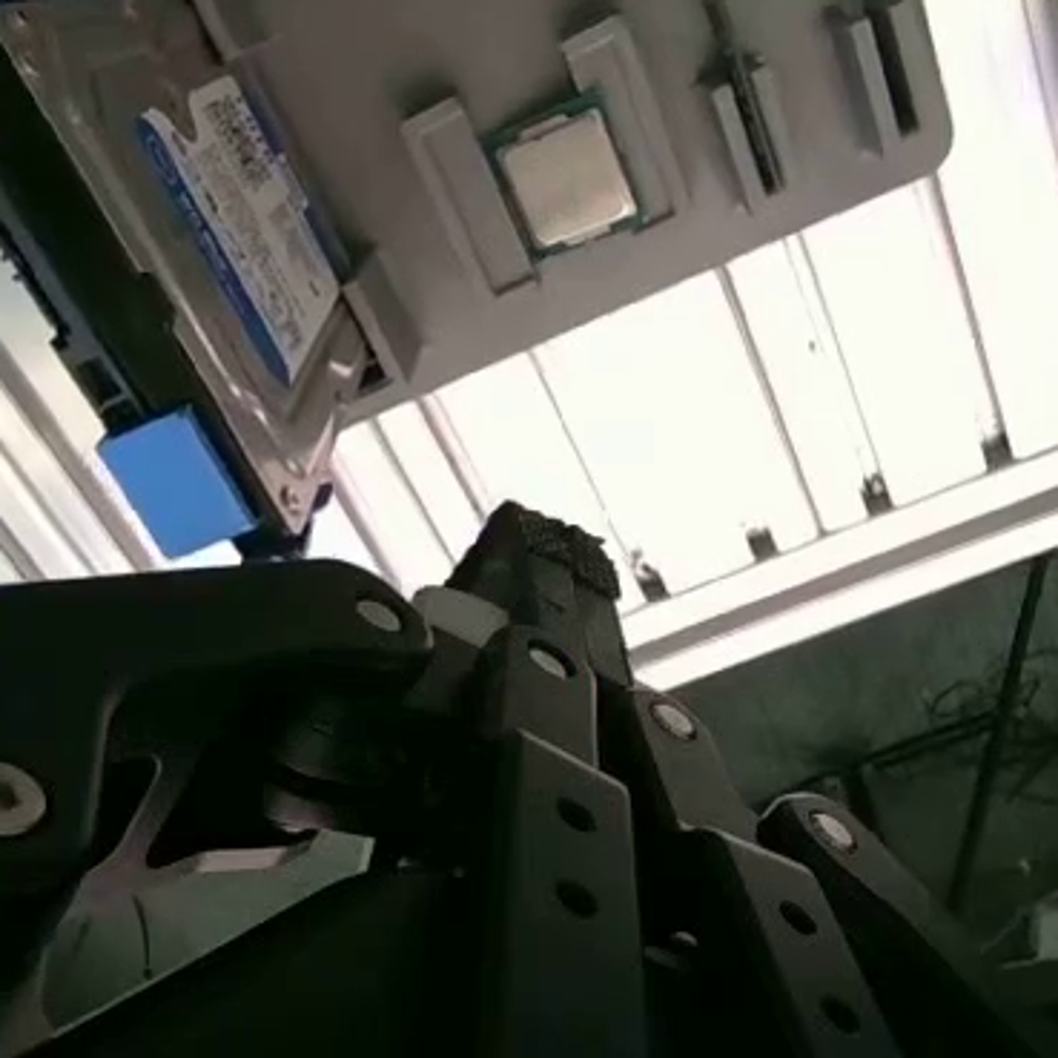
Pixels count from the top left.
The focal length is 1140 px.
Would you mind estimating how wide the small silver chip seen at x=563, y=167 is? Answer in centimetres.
3.1 cm
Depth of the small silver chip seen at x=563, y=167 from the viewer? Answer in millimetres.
313 mm
